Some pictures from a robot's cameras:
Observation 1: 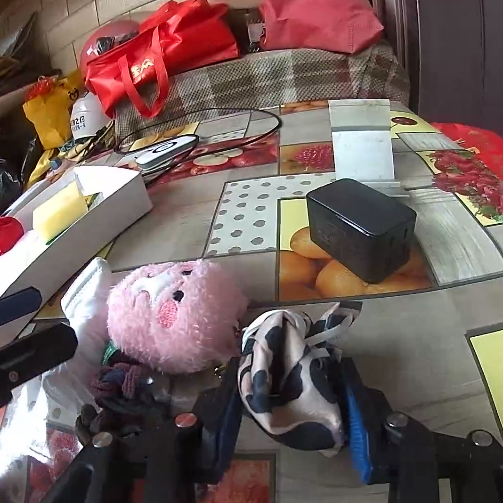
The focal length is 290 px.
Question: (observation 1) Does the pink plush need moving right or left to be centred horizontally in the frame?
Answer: Right.

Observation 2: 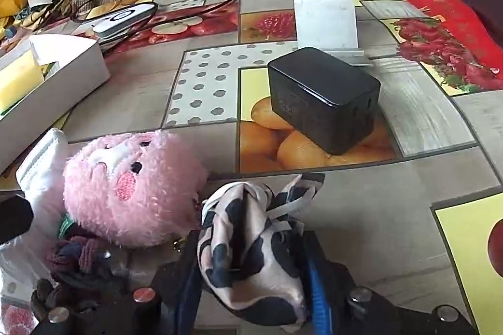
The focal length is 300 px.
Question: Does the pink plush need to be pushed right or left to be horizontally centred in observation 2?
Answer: Right.

